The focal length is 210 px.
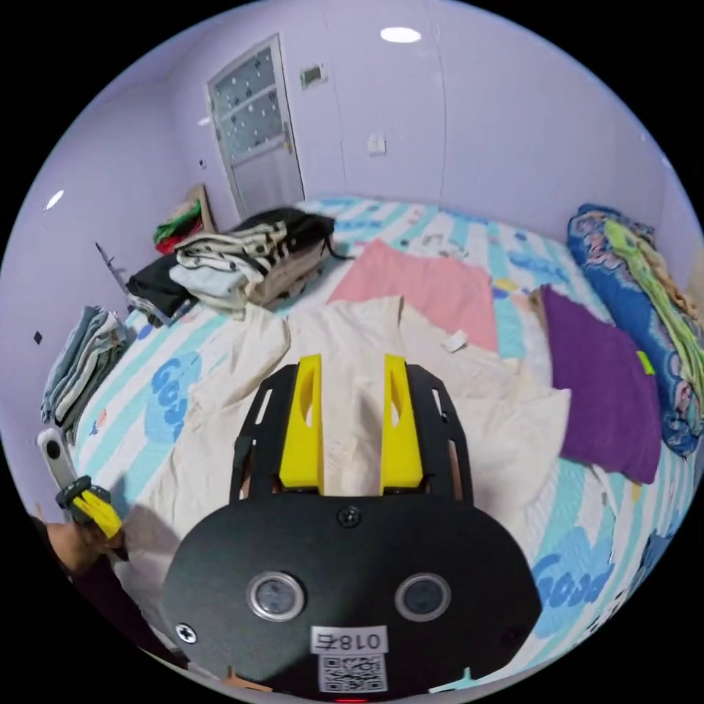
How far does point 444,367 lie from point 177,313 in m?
0.65

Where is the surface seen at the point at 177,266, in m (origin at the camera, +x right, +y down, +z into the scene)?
(-0.469, -0.246, 0.408)

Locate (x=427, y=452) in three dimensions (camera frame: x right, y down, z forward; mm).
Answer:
(27, 33, 66)

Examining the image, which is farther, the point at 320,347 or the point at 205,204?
the point at 205,204

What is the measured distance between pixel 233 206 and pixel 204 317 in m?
1.85

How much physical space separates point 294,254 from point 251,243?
0.11m

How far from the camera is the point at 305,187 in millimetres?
1123

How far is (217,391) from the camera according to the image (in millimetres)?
292

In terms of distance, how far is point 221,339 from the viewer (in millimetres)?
387

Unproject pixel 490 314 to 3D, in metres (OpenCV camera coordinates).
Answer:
(0.260, -0.080, 0.331)

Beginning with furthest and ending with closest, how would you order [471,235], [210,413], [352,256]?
[471,235], [352,256], [210,413]

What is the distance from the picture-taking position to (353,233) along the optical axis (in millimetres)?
662

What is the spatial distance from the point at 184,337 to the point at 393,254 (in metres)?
0.56

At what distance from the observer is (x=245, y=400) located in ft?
0.95

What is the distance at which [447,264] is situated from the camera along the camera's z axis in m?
0.44

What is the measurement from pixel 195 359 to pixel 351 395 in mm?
342

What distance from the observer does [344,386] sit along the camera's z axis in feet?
0.88

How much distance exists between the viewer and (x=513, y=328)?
0.32 metres

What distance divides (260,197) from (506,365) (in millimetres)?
1984

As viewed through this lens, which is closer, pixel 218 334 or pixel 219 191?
pixel 218 334

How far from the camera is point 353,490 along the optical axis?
0.20m

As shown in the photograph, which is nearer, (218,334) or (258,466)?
(258,466)

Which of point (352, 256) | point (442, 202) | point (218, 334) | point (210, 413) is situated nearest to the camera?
point (210, 413)
